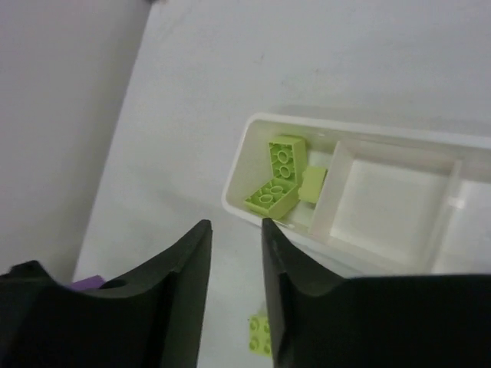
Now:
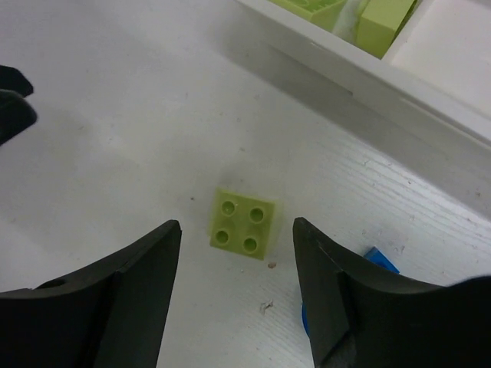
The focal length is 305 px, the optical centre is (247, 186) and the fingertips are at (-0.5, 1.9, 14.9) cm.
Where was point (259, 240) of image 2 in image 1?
[272, 346]
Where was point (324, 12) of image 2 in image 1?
[277, 204]
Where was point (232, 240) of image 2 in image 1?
[257, 347]
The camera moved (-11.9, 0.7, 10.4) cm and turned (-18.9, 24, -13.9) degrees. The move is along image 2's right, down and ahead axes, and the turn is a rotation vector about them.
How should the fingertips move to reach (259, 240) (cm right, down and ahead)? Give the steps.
In image 1: (272, 346)
Lens distortion: small
Corrected for the turn = (272, 346) rotated by (18.9, -24, 13.9) degrees = (118, 226)
Parallax in x = 118 − 259 = -141 px
Pixels from centre = 118 − 247 = -129 px
Depth = (focal length × move right − pixels from centre × move ahead) ÷ parallax = (305 × (-11.9) − (-129) × 10.4) ÷ (-141) = (-3629.5 − (-1341.6)) ÷ (-141) = -2287.9 ÷ (-141) = 16.2 cm
Right of the camera = (x − centre x) × depth ÷ focal length = (259 − 247) × 16.2 ÷ 305 = 0.6 cm
Down from the camera = (y − centre y) × depth ÷ focal length = (240 − 186) × 16.2 ÷ 305 = 2.9 cm
From the fingertips = (right, down, depth) − fingertips = (0.6, 2.9, 16.2) − (-0.5, 1.9, 14.9) = (1.1, 1.0, 1.3) cm
Would closing now pinch that exact spot? maybe
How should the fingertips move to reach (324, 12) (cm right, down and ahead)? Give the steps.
In image 1: (277, 204)
Lens distortion: small
Corrected for the turn = (277, 204) rotated by (18.9, -24, 13.9) degrees = (152, 90)
Parallax in x = 152 − 324 = -172 px
Pixels from centre = 152 − 247 = -95 px
Depth = (focal length × move right − pixels from centre × move ahead) ÷ parallax = (305 × (-11.9) − (-95) × 10.4) ÷ (-172) = (-3629.5 − (-988)) ÷ (-172) = -2641.5 ÷ (-172) = 15.4 cm
Right of the camera = (x − centre x) × depth ÷ focal length = (324 − 247) × 15.4 ÷ 305 = 3.9 cm
Down from the camera = (y − centre y) × depth ÷ focal length = (12 − 186) × 15.4 ÷ 305 = -8.8 cm
From the fingertips = (right, down, depth) − fingertips = (3.9, -8.8, 15.4) − (-0.5, 1.9, 14.9) = (4.4, -10.7, 0.5) cm
Would closing now pinch that exact spot? no
